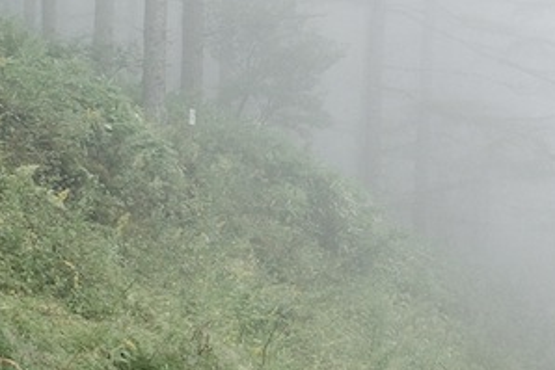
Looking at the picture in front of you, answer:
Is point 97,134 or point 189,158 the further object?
point 189,158

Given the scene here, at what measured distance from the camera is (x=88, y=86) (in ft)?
40.0

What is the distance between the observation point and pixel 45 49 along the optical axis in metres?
13.6

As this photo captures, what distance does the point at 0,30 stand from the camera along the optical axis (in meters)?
12.8

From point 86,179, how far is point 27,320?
3.81 metres

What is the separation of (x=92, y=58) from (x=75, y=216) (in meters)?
8.06

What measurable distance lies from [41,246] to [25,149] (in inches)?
86.2

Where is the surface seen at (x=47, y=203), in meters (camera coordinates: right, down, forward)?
(-2.18, 0.17, 9.13)

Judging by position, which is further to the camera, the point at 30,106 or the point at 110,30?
the point at 110,30

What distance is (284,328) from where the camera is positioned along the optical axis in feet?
34.4

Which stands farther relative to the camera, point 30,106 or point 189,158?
point 189,158

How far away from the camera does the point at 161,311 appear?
850cm

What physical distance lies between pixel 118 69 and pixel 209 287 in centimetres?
865

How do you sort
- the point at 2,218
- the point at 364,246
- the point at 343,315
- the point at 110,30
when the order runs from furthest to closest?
the point at 110,30 > the point at 364,246 > the point at 343,315 > the point at 2,218

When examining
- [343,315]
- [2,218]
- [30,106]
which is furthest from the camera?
[343,315]

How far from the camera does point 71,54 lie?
595 inches

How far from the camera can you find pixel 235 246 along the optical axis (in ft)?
40.1

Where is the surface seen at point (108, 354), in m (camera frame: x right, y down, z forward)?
(-1.22, 1.26, 6.99)

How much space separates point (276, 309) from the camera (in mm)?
10807

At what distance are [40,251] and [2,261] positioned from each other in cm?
50

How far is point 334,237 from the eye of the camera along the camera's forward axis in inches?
597

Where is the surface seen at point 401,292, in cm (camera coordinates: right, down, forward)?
(224, 195, 1596)

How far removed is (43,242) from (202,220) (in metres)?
4.15
